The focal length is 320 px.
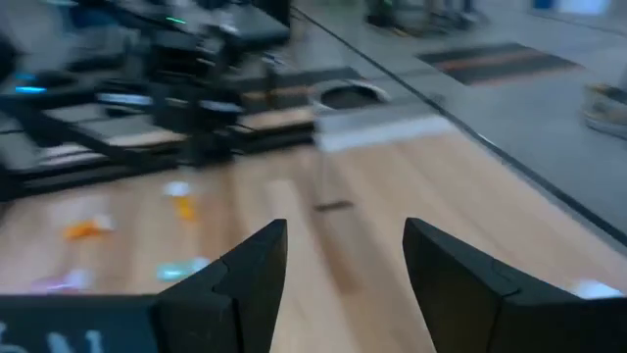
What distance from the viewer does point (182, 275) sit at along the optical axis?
44.4cm

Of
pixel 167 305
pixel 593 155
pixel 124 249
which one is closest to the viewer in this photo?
pixel 167 305

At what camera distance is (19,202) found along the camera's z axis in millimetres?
579

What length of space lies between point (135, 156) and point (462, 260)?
677 mm

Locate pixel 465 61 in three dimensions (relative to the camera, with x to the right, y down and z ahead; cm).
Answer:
(163.2, -128.5, 347.4)

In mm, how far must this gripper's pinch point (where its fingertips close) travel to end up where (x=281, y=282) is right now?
28

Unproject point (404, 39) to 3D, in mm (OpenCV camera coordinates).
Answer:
(1133, -1811, 4139)

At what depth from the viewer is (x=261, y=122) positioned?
78.5cm

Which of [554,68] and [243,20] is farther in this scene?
[554,68]

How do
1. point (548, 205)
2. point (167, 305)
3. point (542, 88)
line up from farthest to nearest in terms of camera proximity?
point (542, 88) > point (548, 205) > point (167, 305)

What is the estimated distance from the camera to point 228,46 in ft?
2.334

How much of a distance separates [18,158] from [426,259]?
0.789 m

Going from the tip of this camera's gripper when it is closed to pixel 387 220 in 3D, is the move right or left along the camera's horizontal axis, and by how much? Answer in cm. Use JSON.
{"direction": "right", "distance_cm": 6.0}

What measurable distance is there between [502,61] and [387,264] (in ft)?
12.583

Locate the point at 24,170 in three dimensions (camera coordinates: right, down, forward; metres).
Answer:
(-0.559, -0.015, 0.599)

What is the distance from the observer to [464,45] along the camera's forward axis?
3.900 m

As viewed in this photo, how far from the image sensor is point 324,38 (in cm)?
421.2

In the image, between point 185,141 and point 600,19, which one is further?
point 600,19

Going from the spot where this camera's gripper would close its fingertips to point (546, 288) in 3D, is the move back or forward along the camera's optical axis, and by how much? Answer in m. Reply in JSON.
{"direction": "back", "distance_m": 0.048}

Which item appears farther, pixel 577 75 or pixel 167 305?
pixel 577 75

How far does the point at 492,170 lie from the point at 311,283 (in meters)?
0.273

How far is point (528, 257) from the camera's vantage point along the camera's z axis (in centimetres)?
28.0

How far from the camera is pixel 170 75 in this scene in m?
0.436

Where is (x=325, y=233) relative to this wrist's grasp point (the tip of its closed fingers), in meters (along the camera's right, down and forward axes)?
(0.002, 0.069, 0.394)

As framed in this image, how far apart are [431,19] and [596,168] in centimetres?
327.8

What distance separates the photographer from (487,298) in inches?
2.43

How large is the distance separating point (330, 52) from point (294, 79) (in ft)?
3.059
